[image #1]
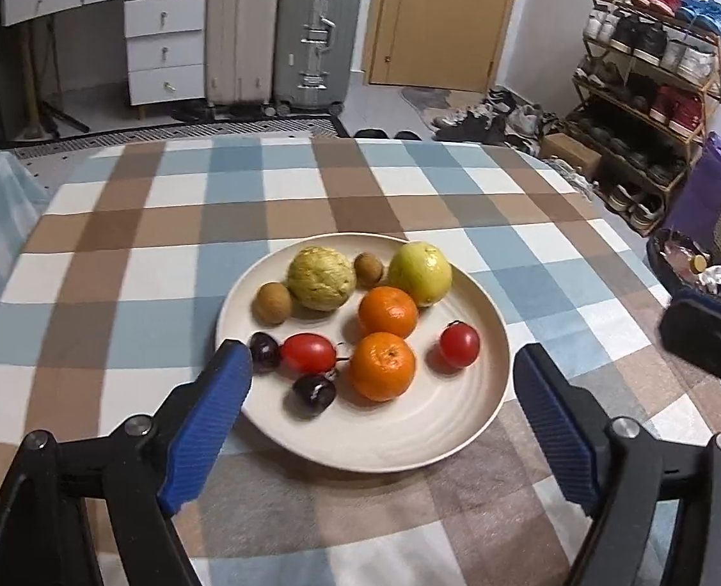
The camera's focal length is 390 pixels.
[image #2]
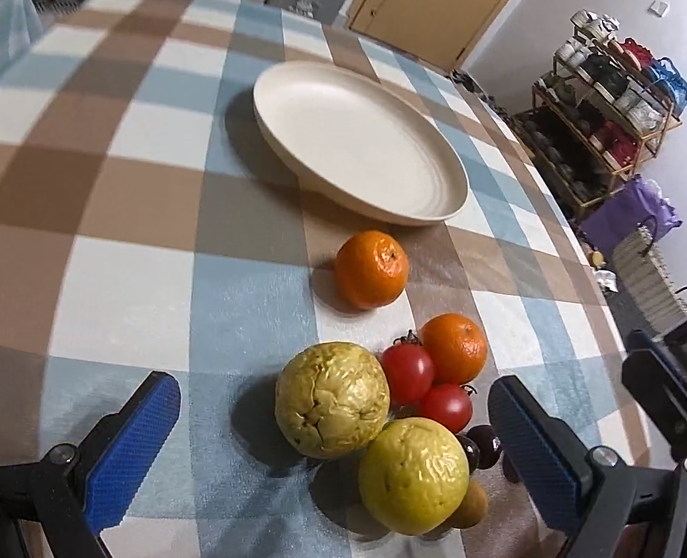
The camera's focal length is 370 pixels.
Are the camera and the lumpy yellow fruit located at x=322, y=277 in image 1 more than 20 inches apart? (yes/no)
no
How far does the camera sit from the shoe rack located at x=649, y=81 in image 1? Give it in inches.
58.9 inches
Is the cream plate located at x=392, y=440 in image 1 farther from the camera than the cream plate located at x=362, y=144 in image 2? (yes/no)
no
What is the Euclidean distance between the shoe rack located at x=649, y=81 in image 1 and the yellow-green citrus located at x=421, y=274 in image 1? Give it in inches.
86.6 inches
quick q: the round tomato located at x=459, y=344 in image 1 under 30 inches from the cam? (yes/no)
yes
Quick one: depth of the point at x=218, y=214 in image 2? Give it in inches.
10.3 inches
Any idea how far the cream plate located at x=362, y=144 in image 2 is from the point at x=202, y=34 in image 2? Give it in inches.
11.3 inches
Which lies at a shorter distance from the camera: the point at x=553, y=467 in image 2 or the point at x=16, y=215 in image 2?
the point at x=553, y=467 in image 2
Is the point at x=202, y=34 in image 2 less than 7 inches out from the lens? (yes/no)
no
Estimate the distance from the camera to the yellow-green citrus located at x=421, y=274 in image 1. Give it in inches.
14.2 inches
